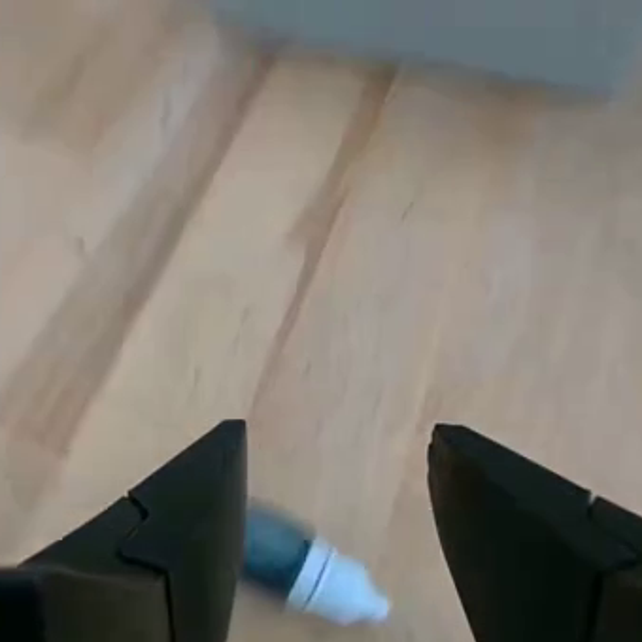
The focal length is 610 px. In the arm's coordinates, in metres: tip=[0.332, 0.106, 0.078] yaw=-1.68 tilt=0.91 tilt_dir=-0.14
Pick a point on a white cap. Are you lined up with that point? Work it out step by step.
White cap: at (310, 567)
Spot straight below the gripper: (309, 532)
Error right in the picture: about 0.000 m
Error up in the picture: about -0.010 m
Picture right, in the arm's axes = (cos(yaw), sin(yaw)) = (cos(-1.68), sin(-1.68)) = (-0.109, -0.994)
Picture up, in the arm's axes = (-sin(yaw), cos(yaw)) = (0.994, -0.109)
Move = error right * picture right + error up * picture up = 0.000 * (-0.109, -0.994) + (-0.010) * (0.994, -0.109) = (-0.010, 0.001) m
New position = tip + move = (0.332, 0.106) + (-0.010, 0.001) = (0.322, 0.107) m
Length of the move = sqrt((-0.010)^2 + 0.001^2) = 0.010 m
Lined up (within 0.02 m)? 0.010 < 0.02, so yes
